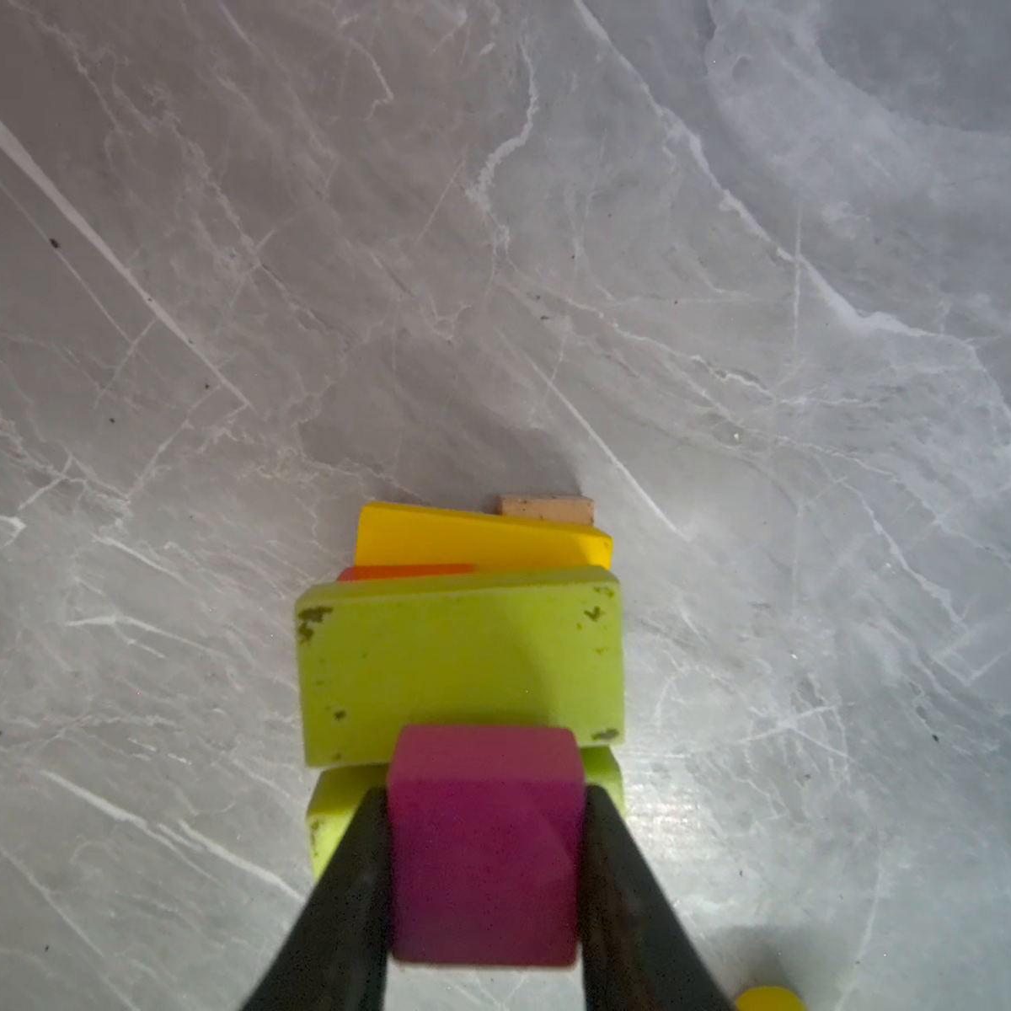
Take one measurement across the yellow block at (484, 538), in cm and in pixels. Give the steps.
Actual size ≈ 6.0 cm
Opposite edges: (358, 533), (612, 545)
Size in pixels = √((612 − 358)² + (545 − 533)²) = 254 px
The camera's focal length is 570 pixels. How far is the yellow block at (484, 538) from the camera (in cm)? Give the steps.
Distance from the camera = focal length × actual size ÷ size in pixels = 570 × 6.0 ÷ 254 = 13.5 cm
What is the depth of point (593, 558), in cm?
13.5
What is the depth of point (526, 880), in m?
0.085
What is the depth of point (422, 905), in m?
0.085
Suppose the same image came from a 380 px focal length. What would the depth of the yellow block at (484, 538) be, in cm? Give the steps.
Distance from the camera = focal length × actual size ÷ size in pixels = 380 × 6.0 ÷ 254 = 9.0 cm
